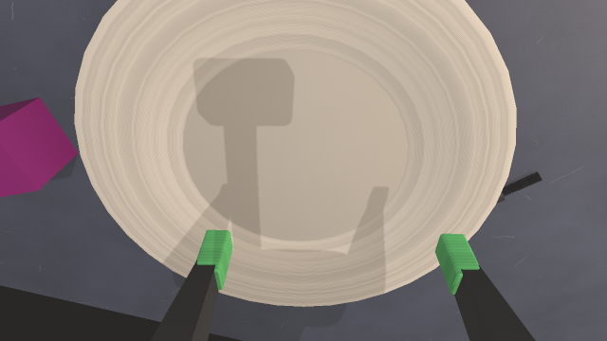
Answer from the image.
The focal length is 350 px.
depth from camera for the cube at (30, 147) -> 17.7 cm
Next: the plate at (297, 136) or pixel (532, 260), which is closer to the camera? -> The plate at (297, 136)
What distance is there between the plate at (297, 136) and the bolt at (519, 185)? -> 13.0 cm
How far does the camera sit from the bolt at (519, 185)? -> 20.1 cm
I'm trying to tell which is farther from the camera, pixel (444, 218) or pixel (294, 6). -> Pixel (444, 218)
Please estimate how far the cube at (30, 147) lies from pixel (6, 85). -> 3.8 cm
